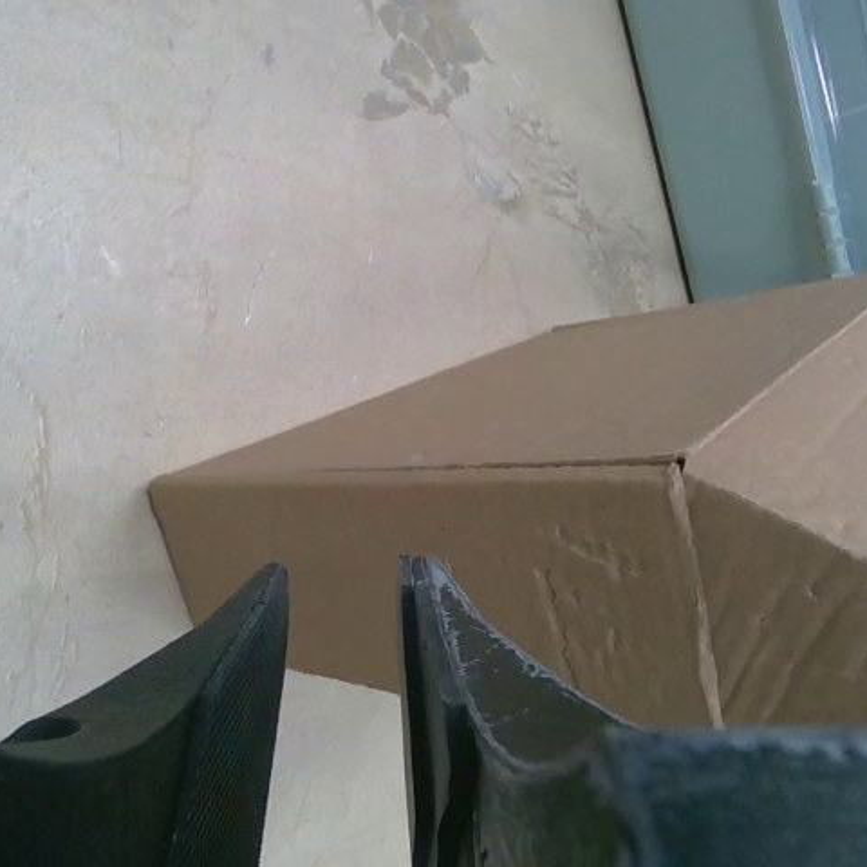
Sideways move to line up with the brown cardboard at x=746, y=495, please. right: 66 mm
